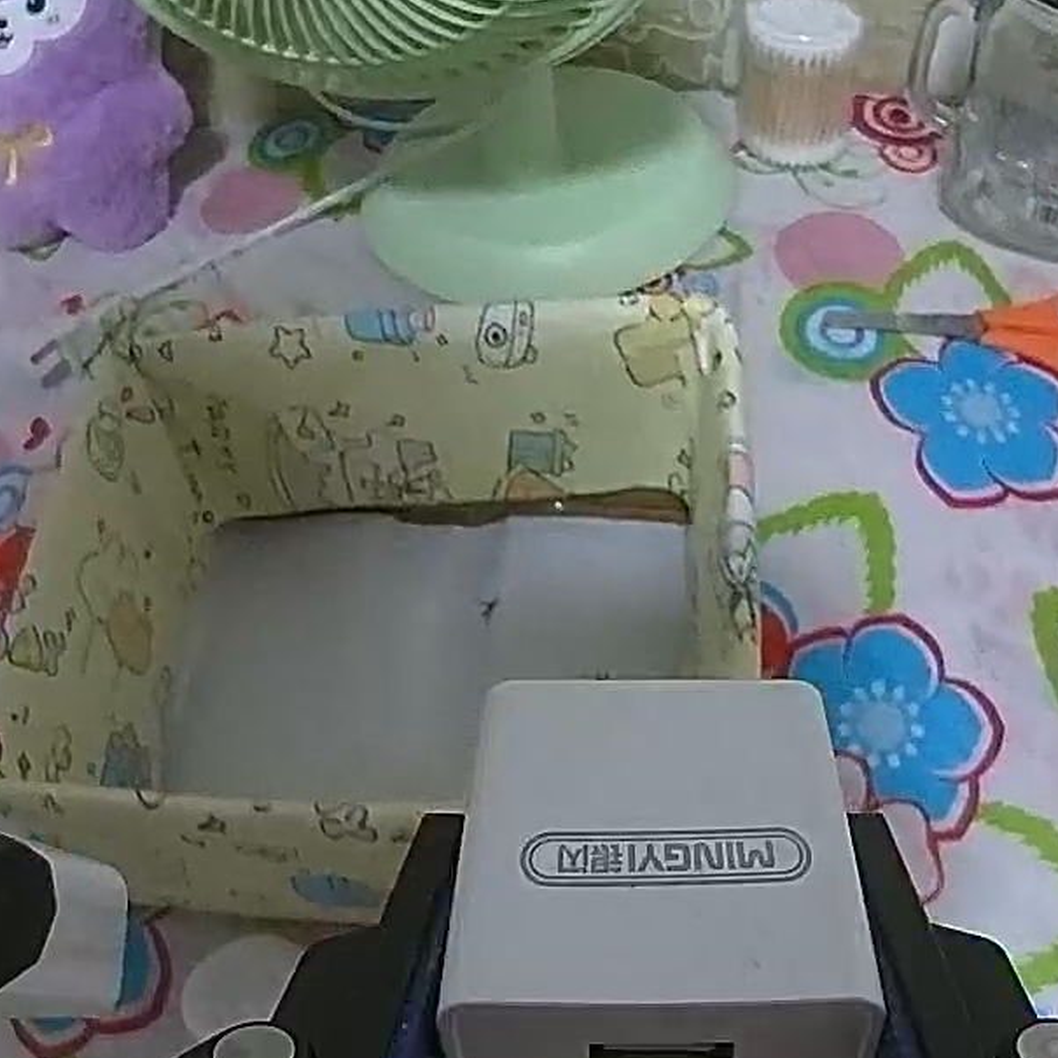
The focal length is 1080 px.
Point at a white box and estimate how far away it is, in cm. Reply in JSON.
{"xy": [654, 945], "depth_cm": 9.0}
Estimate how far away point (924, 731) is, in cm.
33.3
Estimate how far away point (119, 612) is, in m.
0.295
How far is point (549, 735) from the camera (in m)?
0.110
